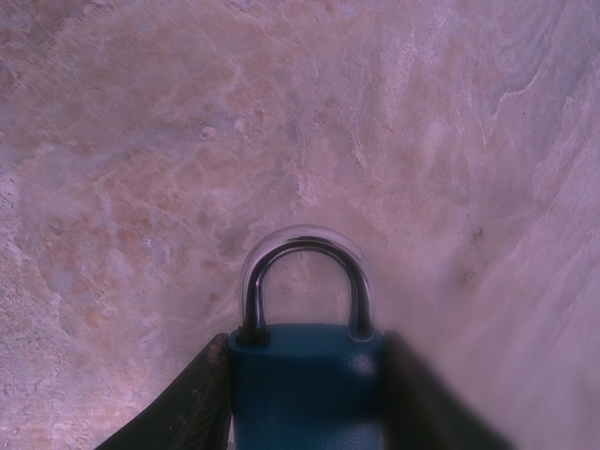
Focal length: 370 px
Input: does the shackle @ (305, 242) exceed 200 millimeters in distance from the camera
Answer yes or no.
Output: No.
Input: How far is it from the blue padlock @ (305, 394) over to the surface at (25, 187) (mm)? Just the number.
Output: 143
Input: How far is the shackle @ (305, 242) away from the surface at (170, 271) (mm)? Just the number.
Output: 116
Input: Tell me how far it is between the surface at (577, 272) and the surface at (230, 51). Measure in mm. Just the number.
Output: 361
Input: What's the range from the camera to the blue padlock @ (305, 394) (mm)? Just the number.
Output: 82
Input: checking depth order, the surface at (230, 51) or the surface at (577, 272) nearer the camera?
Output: surface at (230, 51)
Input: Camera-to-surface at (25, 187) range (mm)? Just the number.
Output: 150
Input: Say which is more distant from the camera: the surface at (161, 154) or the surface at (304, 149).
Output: surface at (304, 149)
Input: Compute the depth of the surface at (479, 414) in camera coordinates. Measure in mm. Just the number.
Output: 299
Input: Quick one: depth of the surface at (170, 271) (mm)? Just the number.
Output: 179
